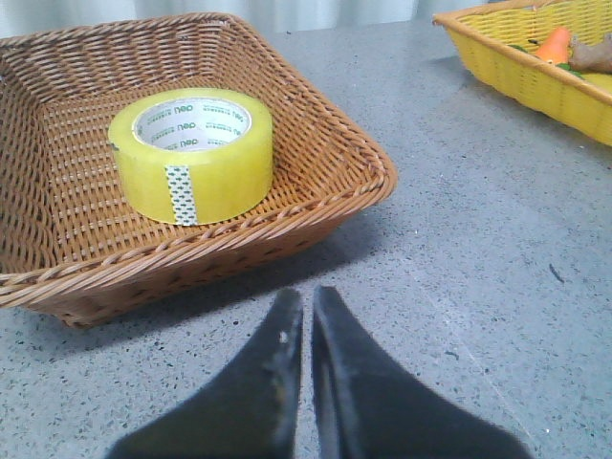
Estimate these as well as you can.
Q: What's the distance between the surface at (x=49, y=360) and the surface at (x=536, y=377)? Use mm.
A: approximately 262 mm
Q: Compute the depth of the surface at (x=24, y=198) in camera coordinates. Use mm.
A: approximately 303 mm
Q: In this picture, how far from the camera is the surface at (x=318, y=261)? Use mm.
A: approximately 316 mm
Q: please estimate depth for the surface at (x=49, y=360)
Use mm.
A: approximately 254 mm
Q: In three-dimensional space, how far apart are the surface at (x=318, y=261) and the surface at (x=24, y=198)? Use mm.
A: approximately 193 mm
Q: What is the direct line distance between the surface at (x=95, y=184) and the surface at (x=437, y=290)? Use mm.
A: approximately 256 mm
Q: Work out which of the surface at (x=536, y=377) and the surface at (x=249, y=166) is closer to the camera.
A: the surface at (x=536, y=377)
Q: Which object lies further away from the lens, the surface at (x=95, y=184) or the surface at (x=437, y=290)?
A: the surface at (x=95, y=184)
